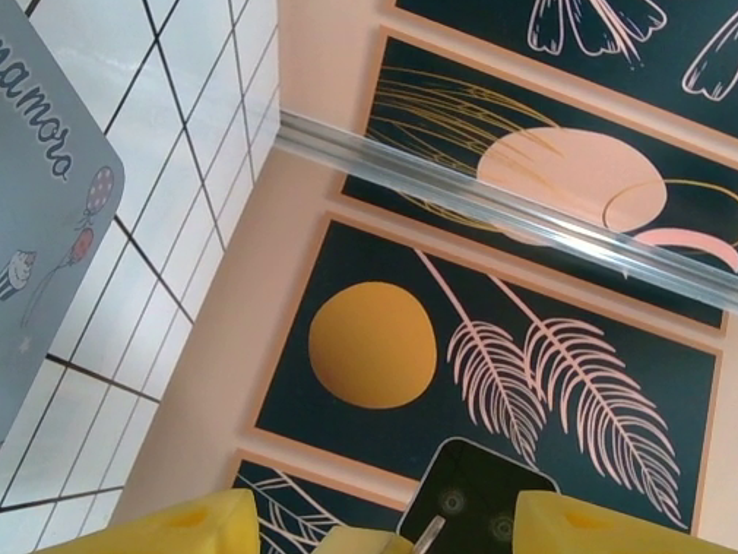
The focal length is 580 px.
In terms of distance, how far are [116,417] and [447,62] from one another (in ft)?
1.652

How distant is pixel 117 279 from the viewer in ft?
1.419

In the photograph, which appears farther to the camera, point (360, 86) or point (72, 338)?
point (360, 86)

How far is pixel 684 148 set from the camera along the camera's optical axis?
0.650 metres

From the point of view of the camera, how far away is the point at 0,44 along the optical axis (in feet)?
0.423

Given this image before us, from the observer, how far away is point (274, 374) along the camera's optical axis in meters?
0.759

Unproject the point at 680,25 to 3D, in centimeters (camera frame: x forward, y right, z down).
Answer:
(51.4, 27.6, -22.2)

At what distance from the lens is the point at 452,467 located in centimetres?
18.8

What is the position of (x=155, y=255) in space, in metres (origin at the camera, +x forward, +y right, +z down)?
(0.492, -0.180, -0.018)

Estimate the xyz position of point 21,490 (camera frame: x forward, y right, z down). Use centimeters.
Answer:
(38.6, -23.6, 14.5)

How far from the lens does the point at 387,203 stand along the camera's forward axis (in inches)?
33.68

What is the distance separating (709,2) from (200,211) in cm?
48.9

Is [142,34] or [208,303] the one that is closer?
[142,34]

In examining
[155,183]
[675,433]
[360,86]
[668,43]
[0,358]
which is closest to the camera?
[0,358]

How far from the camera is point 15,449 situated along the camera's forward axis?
0.360m

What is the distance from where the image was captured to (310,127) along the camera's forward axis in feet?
2.747

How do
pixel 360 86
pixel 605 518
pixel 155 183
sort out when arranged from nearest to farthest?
1. pixel 605 518
2. pixel 155 183
3. pixel 360 86

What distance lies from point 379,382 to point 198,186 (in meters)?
0.367

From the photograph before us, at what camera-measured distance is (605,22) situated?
0.537 m

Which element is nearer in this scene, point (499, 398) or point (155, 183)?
point (155, 183)

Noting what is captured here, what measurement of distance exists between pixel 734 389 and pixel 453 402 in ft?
1.399

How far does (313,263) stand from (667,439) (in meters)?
0.558

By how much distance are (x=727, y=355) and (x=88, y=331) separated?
857mm
